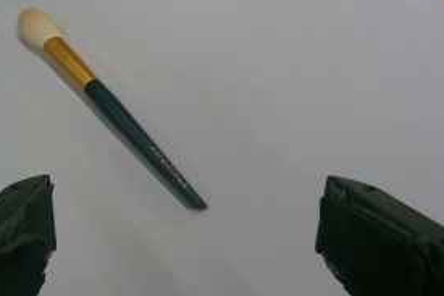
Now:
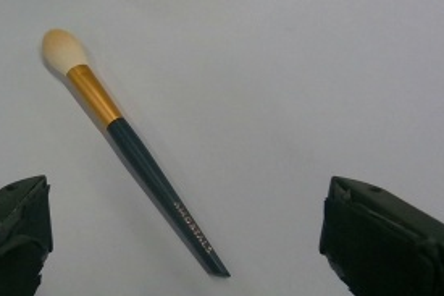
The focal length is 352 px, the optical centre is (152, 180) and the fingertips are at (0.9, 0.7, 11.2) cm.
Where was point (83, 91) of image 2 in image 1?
[58, 59]
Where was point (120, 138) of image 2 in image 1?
[97, 97]
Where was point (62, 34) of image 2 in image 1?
[36, 12]
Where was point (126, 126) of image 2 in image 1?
[102, 87]
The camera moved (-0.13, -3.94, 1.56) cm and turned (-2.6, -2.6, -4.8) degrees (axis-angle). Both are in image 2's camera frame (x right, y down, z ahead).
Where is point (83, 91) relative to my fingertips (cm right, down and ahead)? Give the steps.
Match in image 1: (58, 59)
Lens distortion: small
Without the rotation = (58, 59) rotated by (2.6, 2.6, 4.8) degrees = (85, 35)
Disparity in y = 35 − 91 = -56 px
Pixels from centre = 35 − 180 = -145 px
Depth = (focal length × move down − pixels from centre × move ahead) / disparity = (352 × (-3.94) − (-145) × 1.56) / (-56) = (-1386.88 − (-226.2)) / (-56) = -1160.68 / (-56) = 20.7 cm
Right of the camera = (x − centre x) × depth / focal length = (83 − 152) × 20.7 / 352 = -4.1 cm
Down from the camera = (y − centre y) × depth / focal length = (91 − 180) × 20.7 / 352 = -5.2 cm
Offset = (right, down, depth) − fingertips = (-4.1, -5.2, 20.7) − (0.9, 0.7, 11.2) = (-5.0, -5.9, 9.5) cm
Between the fingers? no
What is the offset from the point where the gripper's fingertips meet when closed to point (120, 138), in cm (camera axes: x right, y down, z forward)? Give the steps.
Match in image 1: (97, 97)
Lens distortion: small
Without the rotation = (97, 97) rotated by (2.6, 2.6, 4.8) degrees = (121, 77)
Disparity in y = 77 − 138 = -61 px
Pixels from centre = 77 − 180 = -103 px
Depth = (focal length × move down − pixels from centre × move ahead) / disparity = (352 × (-3.94) − (-103) × 1.56) / (-61) = (-1386.88 − (-160.68)) / (-61) = -1226.2 / (-61) = 20.1 cm
Right of the camera = (x − centre x) × depth / focal length = (120 − 152) × 20.1 / 352 = -1.8 cm
Down from the camera = (y − centre y) × depth / focal length = (138 − 180) × 20.1 / 352 = -2.4 cm
Offset = (right, down, depth) − fingertips = (-1.8, -2.4, 20.1) − (0.9, 0.7, 11.2) = (-2.7, -3.1, 8.9) cm
Between the fingers? no
